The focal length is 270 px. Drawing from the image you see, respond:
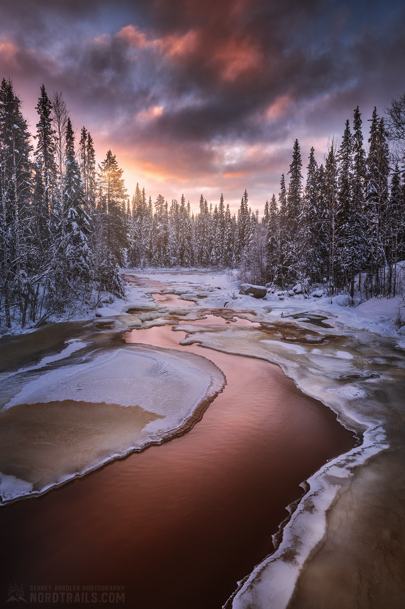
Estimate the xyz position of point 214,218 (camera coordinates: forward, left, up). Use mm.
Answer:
(67000, -2934, 21252)

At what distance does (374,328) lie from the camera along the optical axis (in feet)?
41.1

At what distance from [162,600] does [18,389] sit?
5.38 m

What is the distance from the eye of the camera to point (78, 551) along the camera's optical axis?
289cm

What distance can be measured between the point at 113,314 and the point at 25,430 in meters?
11.2

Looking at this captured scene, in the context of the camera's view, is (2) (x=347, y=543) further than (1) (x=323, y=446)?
No

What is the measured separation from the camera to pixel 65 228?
1638cm

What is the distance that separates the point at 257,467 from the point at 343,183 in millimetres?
24117

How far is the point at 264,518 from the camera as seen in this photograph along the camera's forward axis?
3.30 m

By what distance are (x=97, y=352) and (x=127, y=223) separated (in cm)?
2380

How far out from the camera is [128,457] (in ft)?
14.3

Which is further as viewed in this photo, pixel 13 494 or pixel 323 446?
pixel 323 446

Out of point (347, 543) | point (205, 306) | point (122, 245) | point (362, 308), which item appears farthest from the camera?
point (122, 245)

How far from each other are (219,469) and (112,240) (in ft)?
80.5

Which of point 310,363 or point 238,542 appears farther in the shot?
point 310,363

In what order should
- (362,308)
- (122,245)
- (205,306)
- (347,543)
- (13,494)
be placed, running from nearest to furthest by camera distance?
(347,543)
(13,494)
(362,308)
(205,306)
(122,245)

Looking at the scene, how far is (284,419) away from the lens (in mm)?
5469

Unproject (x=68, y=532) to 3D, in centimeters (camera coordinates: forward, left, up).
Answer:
(311, 153, -262)

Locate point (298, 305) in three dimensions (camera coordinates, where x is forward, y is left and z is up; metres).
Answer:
(18.77, -6.69, -0.08)

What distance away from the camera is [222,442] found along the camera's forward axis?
187 inches

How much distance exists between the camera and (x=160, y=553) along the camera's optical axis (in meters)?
2.88

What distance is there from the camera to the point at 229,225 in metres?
62.9

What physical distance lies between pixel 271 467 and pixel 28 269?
44.4 feet
